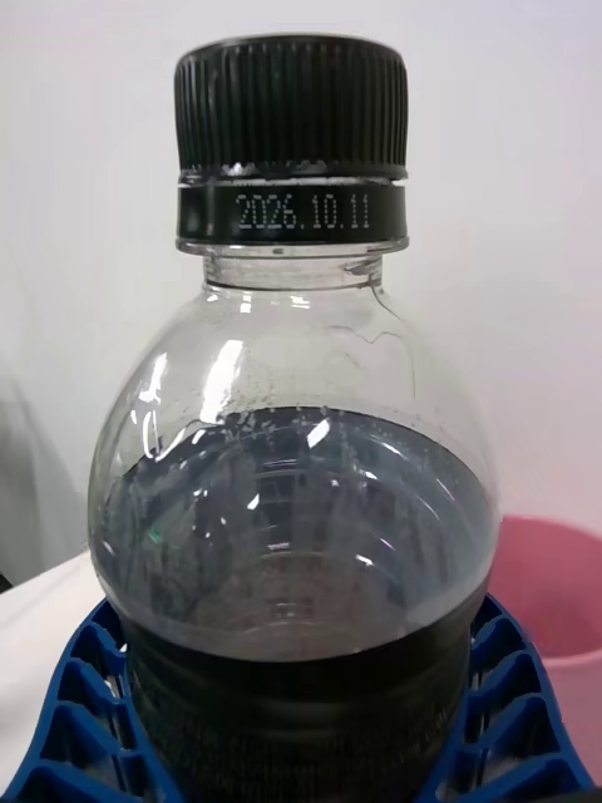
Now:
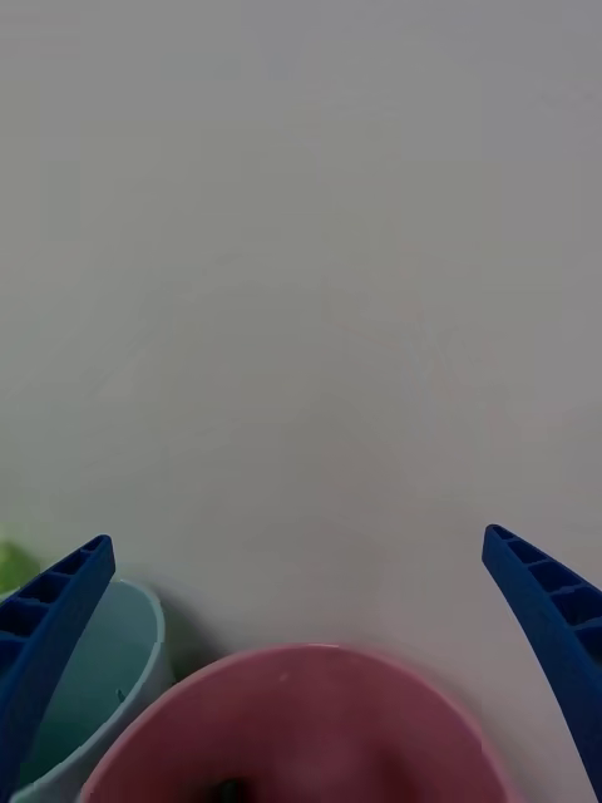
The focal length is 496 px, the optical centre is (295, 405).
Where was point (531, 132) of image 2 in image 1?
out of view
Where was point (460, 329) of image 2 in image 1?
out of view
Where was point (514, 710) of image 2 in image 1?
out of view
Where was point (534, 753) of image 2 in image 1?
out of view
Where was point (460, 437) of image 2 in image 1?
out of view
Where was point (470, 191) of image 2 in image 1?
out of view
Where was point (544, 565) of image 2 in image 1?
on the gripper
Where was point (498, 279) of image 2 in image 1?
out of view
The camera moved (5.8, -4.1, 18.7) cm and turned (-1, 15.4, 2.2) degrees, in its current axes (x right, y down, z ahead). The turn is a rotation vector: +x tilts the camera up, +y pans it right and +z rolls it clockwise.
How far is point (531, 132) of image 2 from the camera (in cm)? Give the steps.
In image 1: out of view, so can't triangulate
Estimated depth ≈ 16.3 cm
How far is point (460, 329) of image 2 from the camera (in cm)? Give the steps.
In image 1: out of view, so can't triangulate
Estimated depth ≈ 19.2 cm
